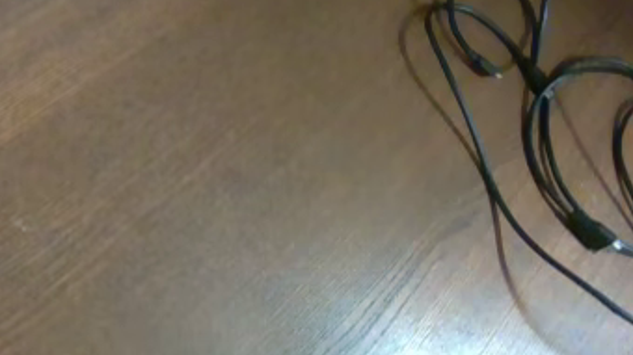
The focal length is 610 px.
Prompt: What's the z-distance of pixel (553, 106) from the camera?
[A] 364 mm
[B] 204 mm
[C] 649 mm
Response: [C]

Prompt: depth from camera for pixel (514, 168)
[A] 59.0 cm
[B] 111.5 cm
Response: [A]

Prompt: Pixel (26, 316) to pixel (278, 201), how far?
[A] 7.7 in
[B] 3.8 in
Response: [A]

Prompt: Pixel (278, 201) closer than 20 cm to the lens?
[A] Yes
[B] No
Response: [B]

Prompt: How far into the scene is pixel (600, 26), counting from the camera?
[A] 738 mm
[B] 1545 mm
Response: [A]

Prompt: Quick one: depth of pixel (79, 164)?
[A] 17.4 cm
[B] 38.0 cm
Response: [B]

